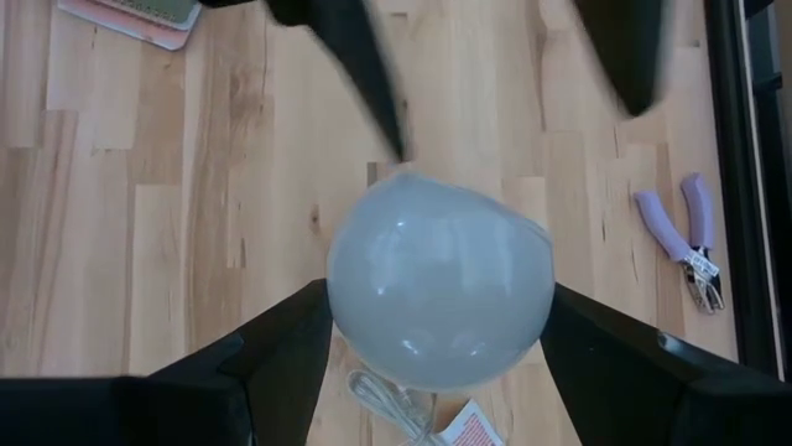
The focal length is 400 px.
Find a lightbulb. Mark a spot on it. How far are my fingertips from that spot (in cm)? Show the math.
Where the fingertips would meet: pixel (437, 292), depth ~ 10.9 cm
Lightbulb: pixel (439, 295), depth ~ 8.8 cm
Forward = object depth - fingertip depth = 8.8 - 10.9 = -2.1 cm
Right of the fingertips ~ -0.1 cm
Down from the fingertips ~ -0.3 cm
Straight-line distance = sqrt(forward**2 + right**2 + down**2) = sqrt((-2.1)**2 + (-0.1)**2 + (-0.3)**2) = 2.1 cm
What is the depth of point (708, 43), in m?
0.385
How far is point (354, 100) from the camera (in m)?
0.372
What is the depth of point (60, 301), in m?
0.355
